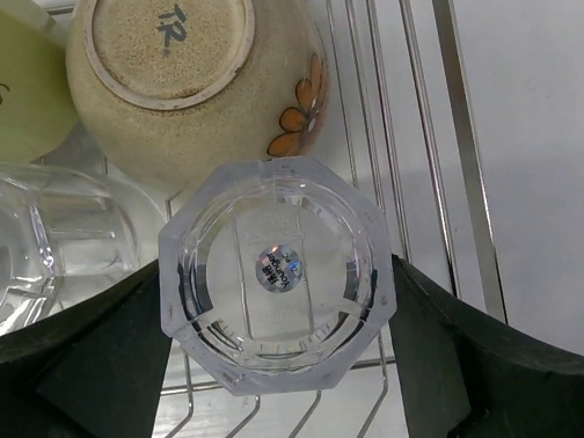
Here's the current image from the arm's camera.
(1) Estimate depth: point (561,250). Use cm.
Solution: 23.5
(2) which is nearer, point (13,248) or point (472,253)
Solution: point (13,248)
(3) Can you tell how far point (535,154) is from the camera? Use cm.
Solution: 23.7
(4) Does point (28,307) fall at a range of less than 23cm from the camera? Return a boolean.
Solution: True
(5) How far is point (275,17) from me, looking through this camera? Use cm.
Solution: 15.5
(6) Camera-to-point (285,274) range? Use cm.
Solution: 12.2
